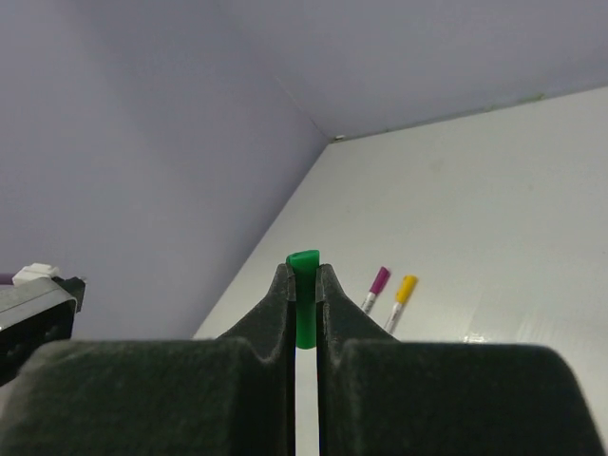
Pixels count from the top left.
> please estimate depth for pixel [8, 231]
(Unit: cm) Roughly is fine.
60
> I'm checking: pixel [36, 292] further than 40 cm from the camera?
no
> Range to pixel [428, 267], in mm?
481
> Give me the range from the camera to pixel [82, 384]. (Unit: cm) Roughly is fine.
3
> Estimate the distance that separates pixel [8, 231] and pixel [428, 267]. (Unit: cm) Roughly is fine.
66
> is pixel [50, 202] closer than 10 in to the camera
no
